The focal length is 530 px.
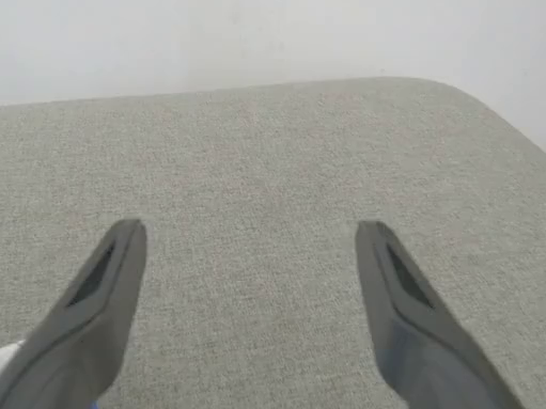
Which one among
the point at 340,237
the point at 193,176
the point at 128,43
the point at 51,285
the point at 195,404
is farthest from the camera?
the point at 128,43

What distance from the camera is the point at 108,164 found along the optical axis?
335 millimetres

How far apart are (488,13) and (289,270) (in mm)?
477

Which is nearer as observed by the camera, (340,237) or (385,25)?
(340,237)

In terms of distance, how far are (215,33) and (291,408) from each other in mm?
425

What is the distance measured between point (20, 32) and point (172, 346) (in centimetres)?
40.1

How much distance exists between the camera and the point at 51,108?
398mm

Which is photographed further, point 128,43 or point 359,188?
point 128,43

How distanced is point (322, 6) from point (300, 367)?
1.411ft

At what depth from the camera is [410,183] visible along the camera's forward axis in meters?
0.335

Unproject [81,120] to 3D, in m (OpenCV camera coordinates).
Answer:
(-0.140, -0.062, 0.383)

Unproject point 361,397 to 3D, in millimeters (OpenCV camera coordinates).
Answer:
(34, 73, 200)

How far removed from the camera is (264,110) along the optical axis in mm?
408

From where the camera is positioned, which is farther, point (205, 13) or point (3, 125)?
point (205, 13)

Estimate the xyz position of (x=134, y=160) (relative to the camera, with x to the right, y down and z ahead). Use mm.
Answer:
(-90, -29, 341)

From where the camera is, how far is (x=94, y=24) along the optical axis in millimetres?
500

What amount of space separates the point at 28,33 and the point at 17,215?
27.9cm

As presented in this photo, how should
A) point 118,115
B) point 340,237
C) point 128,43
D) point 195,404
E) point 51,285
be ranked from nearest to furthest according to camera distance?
point 195,404, point 51,285, point 340,237, point 118,115, point 128,43

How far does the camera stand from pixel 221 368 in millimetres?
209

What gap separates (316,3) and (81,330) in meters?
0.516

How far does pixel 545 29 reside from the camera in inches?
24.68

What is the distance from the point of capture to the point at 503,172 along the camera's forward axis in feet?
1.168

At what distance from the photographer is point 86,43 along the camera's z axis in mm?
508
